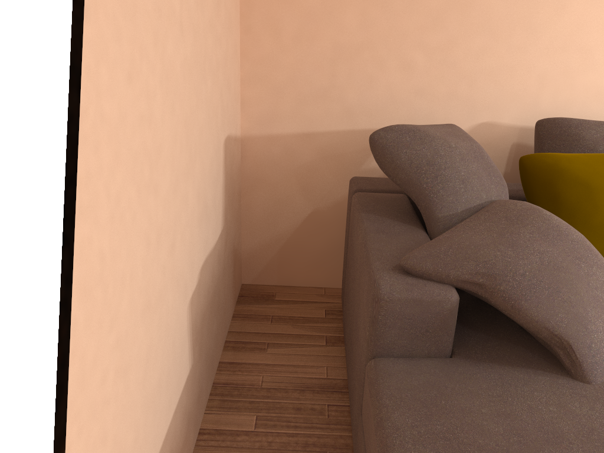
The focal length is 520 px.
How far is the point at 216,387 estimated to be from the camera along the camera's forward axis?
7.38 ft

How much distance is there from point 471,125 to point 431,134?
0.84 metres

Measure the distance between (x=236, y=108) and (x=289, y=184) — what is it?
53 cm

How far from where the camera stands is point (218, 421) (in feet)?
6.75

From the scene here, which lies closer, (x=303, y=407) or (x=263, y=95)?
(x=303, y=407)

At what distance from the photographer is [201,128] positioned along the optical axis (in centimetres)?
182

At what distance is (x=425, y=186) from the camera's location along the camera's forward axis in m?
1.95

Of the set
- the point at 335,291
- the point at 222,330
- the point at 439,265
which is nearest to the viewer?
the point at 439,265

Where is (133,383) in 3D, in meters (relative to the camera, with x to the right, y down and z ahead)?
(-0.39, 0.36, 1.20)

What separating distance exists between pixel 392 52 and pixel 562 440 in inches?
78.1

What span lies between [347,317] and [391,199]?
56 centimetres

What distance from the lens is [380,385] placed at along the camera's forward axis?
1.46m

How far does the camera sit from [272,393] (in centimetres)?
223

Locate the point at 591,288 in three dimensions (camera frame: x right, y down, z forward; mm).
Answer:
(874, 186, 1577)

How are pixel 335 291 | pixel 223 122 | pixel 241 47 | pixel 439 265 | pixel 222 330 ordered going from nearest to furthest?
pixel 439 265 → pixel 223 122 → pixel 222 330 → pixel 241 47 → pixel 335 291

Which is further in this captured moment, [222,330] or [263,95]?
[263,95]

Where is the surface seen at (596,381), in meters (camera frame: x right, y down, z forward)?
(0.80, 0.42, 1.42)

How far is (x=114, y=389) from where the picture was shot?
1.08m

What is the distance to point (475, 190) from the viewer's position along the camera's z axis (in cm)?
200

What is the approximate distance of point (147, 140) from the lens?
1.23 metres

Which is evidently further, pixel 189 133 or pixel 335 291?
pixel 335 291

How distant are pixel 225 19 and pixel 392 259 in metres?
1.25

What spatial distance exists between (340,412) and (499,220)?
0.99m
